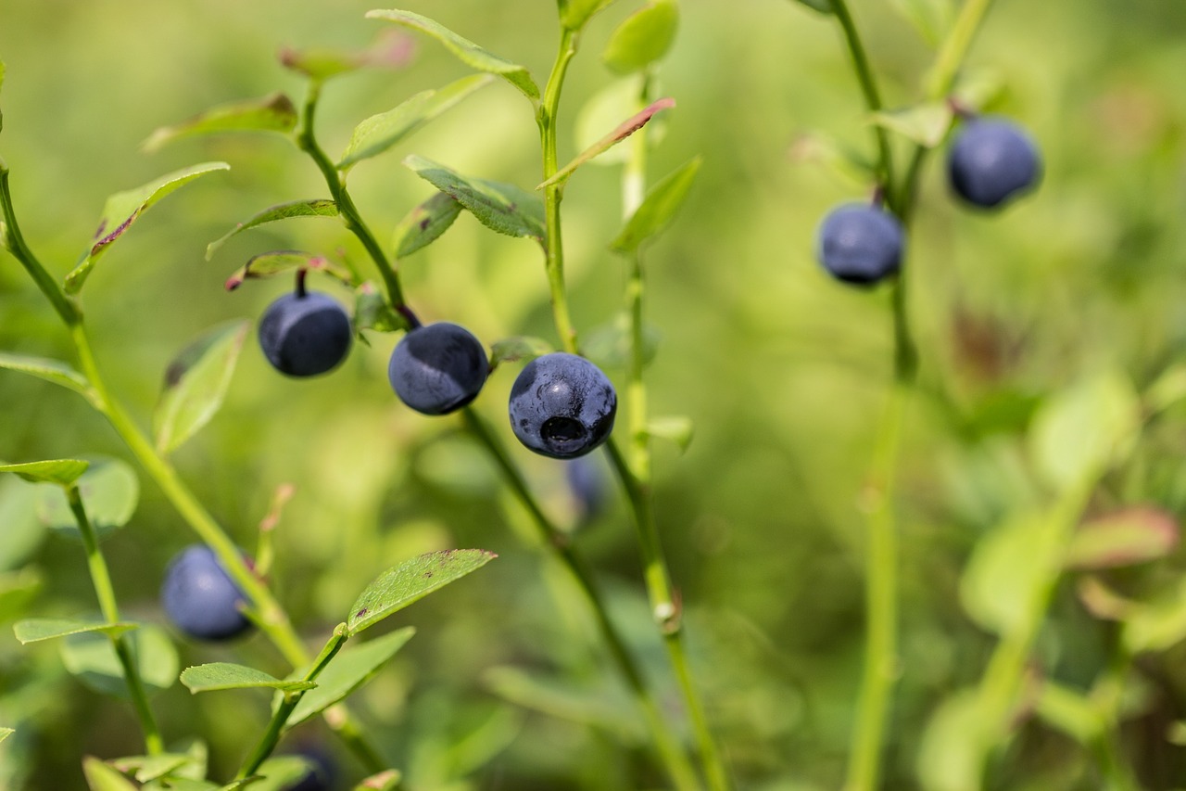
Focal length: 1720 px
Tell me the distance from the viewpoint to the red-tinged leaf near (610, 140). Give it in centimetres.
around 11.9 cm
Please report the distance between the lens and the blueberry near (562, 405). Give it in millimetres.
around 129 mm
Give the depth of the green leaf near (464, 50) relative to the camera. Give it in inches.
around 4.5 in
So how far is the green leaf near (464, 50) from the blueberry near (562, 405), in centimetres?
around 2.8 cm
